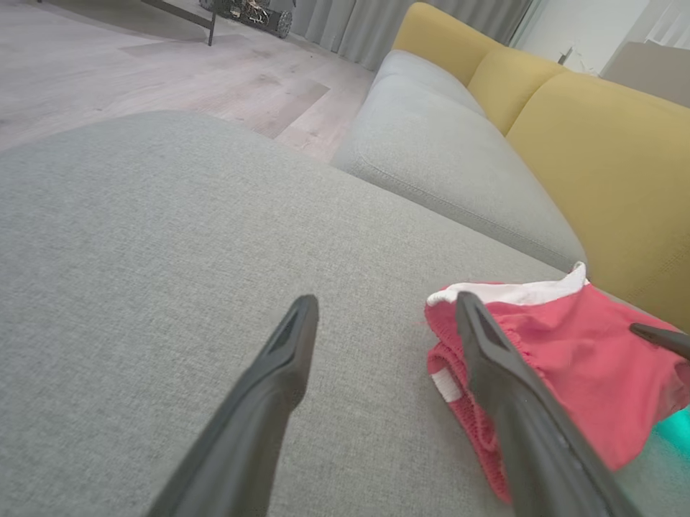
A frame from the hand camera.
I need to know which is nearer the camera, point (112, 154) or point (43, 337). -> Point (43, 337), I think.
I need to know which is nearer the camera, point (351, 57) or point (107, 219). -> Point (107, 219), I think.
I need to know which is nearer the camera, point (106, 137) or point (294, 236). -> Point (294, 236), I think.
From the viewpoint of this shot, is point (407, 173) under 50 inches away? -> yes
